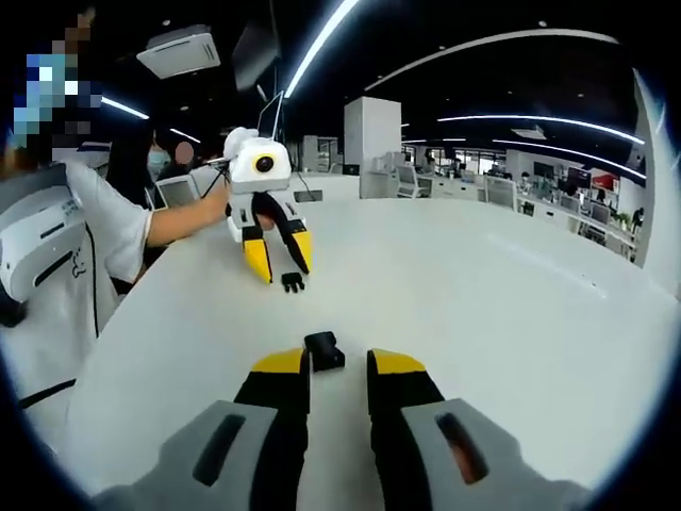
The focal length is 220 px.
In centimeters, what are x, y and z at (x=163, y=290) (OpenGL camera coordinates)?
(-20.2, -4.1, -19.6)

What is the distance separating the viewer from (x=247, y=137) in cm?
24.8

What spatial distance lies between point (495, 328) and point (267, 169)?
0.965 feet

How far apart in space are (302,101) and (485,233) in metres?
5.718

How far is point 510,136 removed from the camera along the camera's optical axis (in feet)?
12.497

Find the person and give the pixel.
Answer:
(119, 221)

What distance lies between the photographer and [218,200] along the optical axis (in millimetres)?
355

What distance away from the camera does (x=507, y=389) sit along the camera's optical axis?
0.090 metres

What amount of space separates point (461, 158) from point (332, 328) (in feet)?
19.810

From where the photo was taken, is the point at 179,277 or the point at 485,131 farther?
the point at 485,131

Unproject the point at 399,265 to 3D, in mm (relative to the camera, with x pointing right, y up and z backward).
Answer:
(72, -13, -262)

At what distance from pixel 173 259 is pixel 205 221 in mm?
117

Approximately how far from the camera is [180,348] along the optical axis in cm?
12.4

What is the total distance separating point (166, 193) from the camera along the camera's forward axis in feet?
3.700

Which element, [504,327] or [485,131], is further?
[485,131]

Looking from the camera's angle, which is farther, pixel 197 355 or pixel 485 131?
pixel 485 131

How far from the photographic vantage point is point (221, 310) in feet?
0.571

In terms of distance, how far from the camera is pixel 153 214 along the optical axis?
1.086ft
